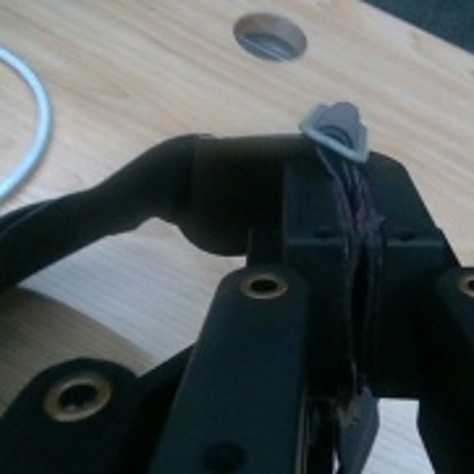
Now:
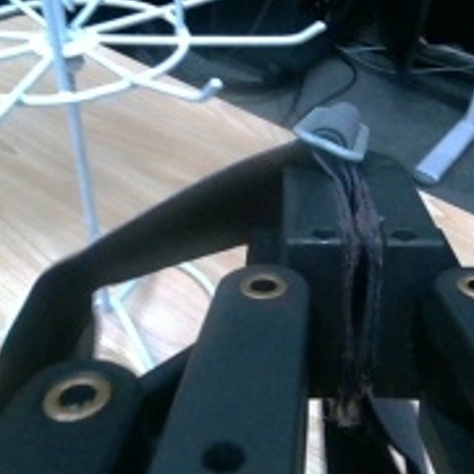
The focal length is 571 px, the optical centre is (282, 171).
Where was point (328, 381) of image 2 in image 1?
on the gripper
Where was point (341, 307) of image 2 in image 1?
on the gripper
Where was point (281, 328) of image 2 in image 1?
on the gripper
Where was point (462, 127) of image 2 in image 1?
out of view
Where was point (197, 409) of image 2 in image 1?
on the gripper
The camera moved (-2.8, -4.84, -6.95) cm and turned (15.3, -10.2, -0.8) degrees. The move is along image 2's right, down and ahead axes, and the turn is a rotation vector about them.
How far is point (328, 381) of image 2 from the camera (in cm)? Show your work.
In image 1: it moves with the camera, so can't triangulate
Depth by eye ≈ 8.3 cm
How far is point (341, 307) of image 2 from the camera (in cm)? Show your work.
In image 1: it moves with the camera, so can't triangulate
Depth by eye ≈ 8.2 cm
